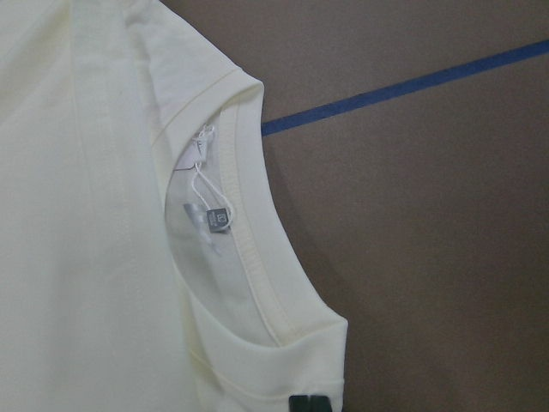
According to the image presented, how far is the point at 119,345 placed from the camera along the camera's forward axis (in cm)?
20.3

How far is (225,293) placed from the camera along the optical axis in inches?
8.32

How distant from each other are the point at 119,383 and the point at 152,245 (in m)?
0.071

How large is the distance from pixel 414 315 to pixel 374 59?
0.569 ft

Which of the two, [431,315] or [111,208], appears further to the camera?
[111,208]

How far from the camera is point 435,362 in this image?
19.1 centimetres

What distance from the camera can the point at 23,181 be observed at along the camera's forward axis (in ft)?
0.826

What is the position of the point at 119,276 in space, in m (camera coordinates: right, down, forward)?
(-0.085, 0.039, 0.216)

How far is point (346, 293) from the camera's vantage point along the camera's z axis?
20.8cm

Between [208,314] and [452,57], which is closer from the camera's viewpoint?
[208,314]

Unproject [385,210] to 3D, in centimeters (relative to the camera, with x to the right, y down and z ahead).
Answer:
(6.3, 0.3, 22.7)

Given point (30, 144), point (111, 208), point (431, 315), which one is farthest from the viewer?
point (30, 144)

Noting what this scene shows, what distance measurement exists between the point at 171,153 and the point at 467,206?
178 mm

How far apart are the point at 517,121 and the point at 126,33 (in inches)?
10.74

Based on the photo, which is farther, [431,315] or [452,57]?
[452,57]

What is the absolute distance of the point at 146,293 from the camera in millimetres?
210

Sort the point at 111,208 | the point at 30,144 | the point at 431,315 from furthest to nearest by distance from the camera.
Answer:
the point at 30,144
the point at 111,208
the point at 431,315

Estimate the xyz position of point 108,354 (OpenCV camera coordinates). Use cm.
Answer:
(-8.5, 7.6, 20.2)

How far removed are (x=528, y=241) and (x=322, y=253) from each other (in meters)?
0.110

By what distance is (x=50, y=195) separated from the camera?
245 mm

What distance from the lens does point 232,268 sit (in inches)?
8.44

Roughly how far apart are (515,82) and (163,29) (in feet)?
0.799

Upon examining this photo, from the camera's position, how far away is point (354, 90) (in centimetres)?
26.5
